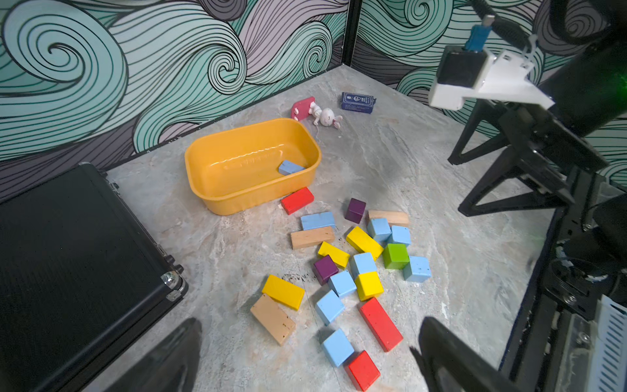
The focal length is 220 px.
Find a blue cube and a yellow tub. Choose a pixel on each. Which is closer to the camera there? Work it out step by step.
Blue cube: pixel (338, 349), depth ~ 27.8 cm
Yellow tub: pixel (233, 159), depth ~ 49.3 cm
Depths: 27.8 < 49.3
Closer to the camera: blue cube
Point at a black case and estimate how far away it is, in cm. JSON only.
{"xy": [90, 281], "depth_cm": 27.6}
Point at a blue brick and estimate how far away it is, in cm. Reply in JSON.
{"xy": [340, 282], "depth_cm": 32.6}
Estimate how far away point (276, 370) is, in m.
0.288
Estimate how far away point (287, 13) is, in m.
0.606
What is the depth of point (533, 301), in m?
0.358
